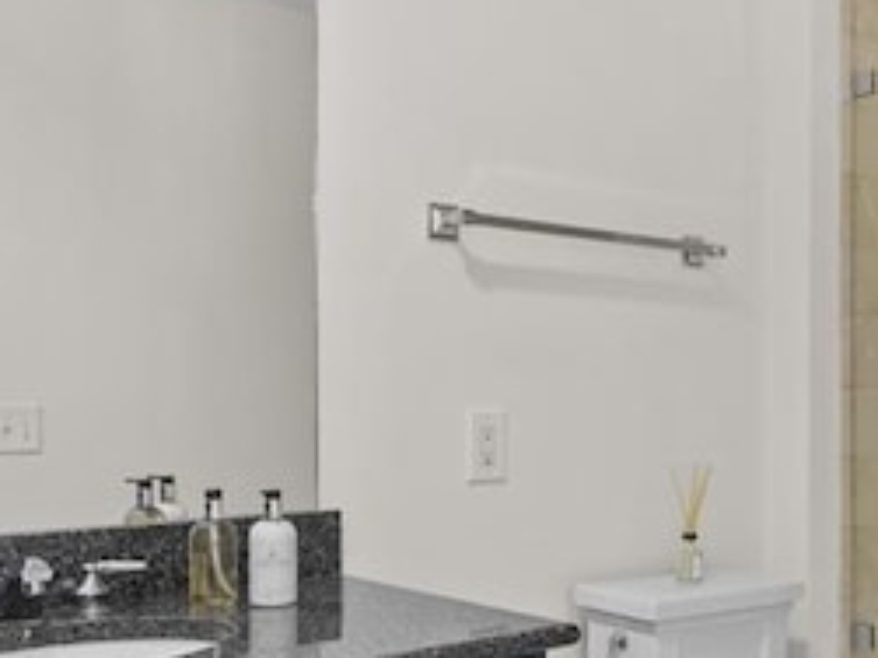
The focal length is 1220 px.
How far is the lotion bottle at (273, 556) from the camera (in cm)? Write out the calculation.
Opposite edges: (273, 488), (273, 608)
Actual span ≈ 15.7 cm
Span in pixels = 608 − 488 = 120 px
Distance = focal length × actual span / span in pixels = 1220 × 15.7 / 120 = 159.6 cm
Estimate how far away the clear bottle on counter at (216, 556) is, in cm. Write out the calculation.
Opposite edges: (211, 487), (214, 611)
Actual span ≈ 16.6 cm
Span in pixels = √((214 − 211)² + (611 − 487)²) = 124 px
Distance = focal length × actual span / span in pixels = 1220 × 16.6 / 124 = 163.3 cm
